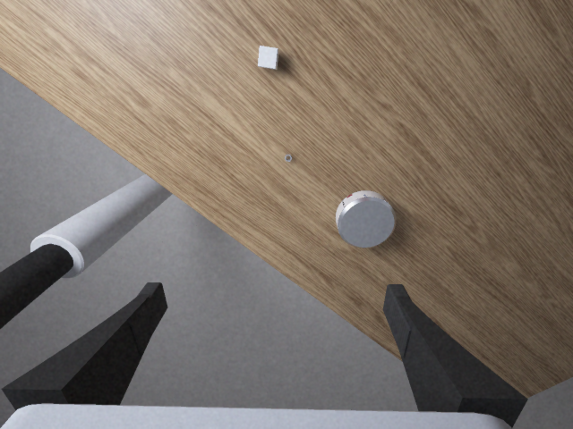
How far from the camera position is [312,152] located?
15.75 inches

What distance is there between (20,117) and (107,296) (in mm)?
869

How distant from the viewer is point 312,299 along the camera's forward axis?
4.489ft

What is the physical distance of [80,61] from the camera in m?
0.362

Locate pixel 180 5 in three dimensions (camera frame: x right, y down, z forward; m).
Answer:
(-0.127, -0.250, 0.333)

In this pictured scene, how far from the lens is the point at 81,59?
1.186ft

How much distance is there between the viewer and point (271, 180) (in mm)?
421

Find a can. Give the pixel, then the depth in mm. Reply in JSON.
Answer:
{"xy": [365, 219], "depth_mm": 403}

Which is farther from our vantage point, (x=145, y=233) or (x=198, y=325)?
(x=198, y=325)

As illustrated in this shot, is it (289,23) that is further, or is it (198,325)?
(198,325)

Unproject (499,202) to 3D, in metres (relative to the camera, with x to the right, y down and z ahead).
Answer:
(0.321, -0.018, 0.420)

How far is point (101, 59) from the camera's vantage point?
36.0cm

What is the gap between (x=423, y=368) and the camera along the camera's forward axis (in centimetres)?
9.8

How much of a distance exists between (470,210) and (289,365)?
4.812ft

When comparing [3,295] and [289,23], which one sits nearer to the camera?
[289,23]

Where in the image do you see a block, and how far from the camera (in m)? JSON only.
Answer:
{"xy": [268, 57], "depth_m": 0.333}

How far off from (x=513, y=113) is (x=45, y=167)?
4.906 ft

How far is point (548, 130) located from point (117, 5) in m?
0.574

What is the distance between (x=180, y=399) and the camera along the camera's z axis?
1.753m
